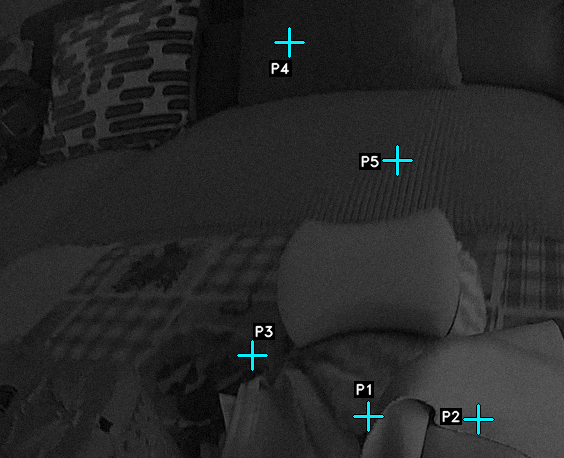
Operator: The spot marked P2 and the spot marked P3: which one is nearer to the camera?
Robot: spot marked P2
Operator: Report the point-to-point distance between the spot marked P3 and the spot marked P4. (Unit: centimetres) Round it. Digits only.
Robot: 69
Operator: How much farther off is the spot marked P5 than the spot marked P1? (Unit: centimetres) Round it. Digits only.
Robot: 35
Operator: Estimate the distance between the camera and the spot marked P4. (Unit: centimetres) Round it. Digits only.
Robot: 87
